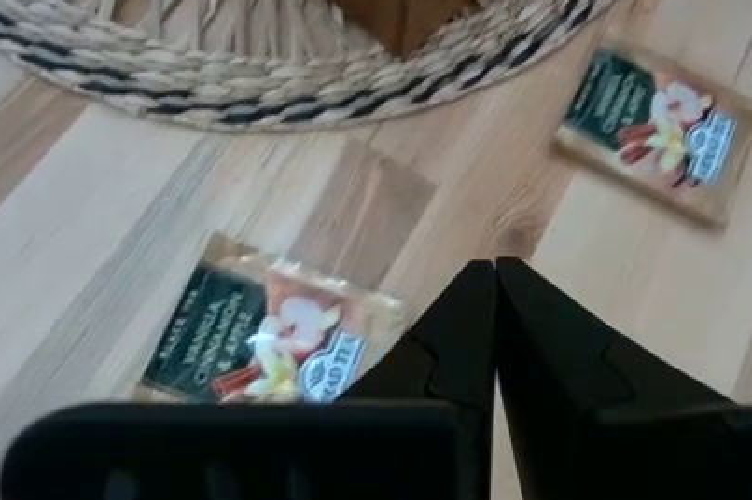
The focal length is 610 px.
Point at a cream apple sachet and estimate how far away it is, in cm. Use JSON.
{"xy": [659, 127], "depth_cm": 24.7}
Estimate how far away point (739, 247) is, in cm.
23.9
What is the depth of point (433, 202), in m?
0.230
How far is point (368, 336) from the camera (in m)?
0.210
